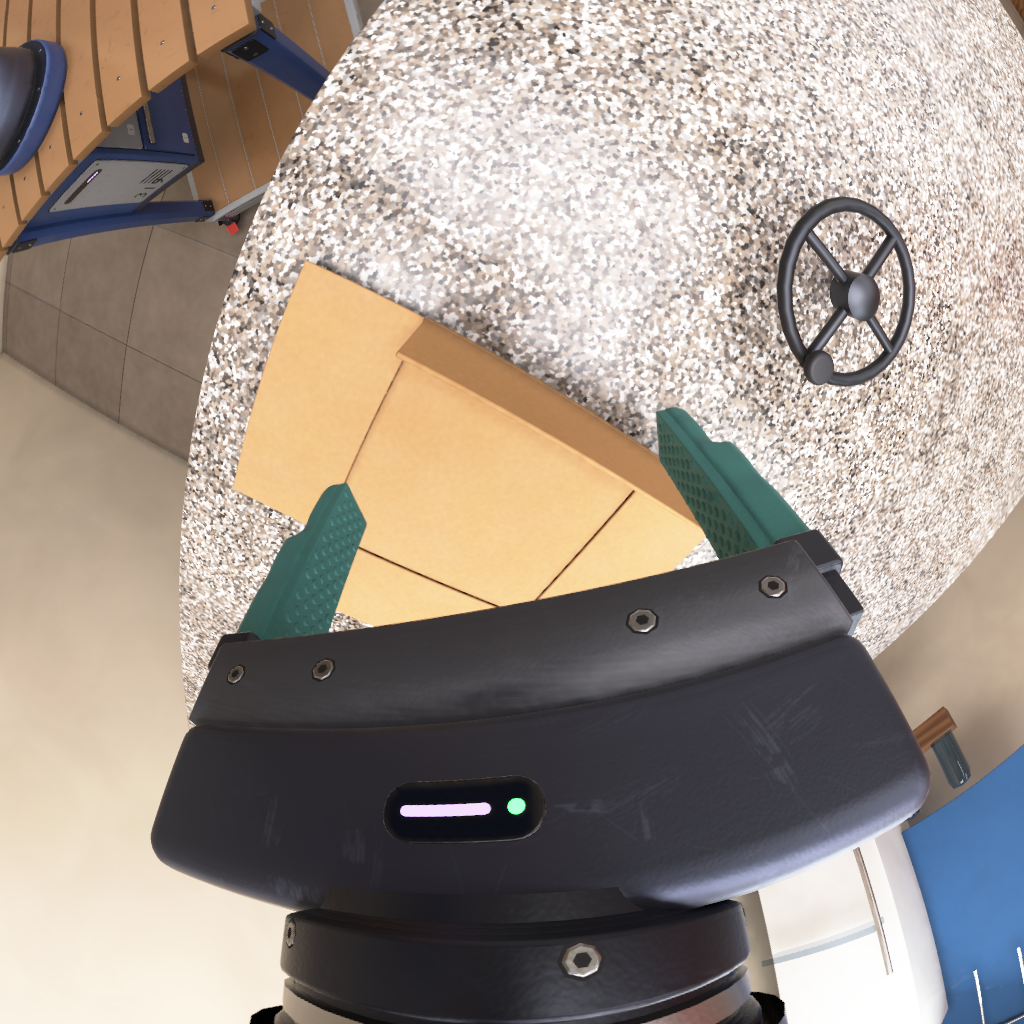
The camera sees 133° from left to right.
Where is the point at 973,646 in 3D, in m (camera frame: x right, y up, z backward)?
(2.246, -0.654, -1.213)

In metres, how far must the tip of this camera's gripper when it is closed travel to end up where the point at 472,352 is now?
0.156

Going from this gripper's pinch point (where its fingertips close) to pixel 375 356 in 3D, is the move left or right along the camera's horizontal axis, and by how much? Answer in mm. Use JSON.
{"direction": "left", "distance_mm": 96}

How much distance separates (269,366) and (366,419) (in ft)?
0.299

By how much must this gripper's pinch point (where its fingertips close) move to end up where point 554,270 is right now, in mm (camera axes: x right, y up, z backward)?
(33, 154, -124)

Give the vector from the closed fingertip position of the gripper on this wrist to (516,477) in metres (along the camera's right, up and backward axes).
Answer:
(0.007, 0.014, -0.211)

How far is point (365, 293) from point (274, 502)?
0.683 ft

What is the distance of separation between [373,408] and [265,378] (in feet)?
0.309

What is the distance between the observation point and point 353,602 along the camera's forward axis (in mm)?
440

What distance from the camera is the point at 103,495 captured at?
101.8 cm

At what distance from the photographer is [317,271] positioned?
256 millimetres

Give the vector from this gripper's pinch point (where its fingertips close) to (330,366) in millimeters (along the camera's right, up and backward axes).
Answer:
(-132, 94, -146)

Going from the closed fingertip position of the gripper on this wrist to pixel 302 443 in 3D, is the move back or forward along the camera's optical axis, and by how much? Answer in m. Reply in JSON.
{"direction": "forward", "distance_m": 0.181}

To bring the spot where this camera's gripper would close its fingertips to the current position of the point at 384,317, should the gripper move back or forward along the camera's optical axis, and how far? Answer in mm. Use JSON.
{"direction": "forward", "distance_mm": 128}

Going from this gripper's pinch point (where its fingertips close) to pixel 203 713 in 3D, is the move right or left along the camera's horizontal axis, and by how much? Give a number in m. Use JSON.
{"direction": "left", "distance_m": 0.052}

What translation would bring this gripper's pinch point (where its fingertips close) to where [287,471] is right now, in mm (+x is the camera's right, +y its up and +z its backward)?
(-191, 20, -195)

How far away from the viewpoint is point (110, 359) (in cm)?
108.4

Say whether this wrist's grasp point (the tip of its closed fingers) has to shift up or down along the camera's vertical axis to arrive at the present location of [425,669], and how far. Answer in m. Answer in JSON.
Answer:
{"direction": "down", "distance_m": 0.038}

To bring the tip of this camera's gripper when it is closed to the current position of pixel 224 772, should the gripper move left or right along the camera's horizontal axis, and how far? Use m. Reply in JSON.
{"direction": "left", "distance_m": 0.040}

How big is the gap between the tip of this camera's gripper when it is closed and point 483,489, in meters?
0.218
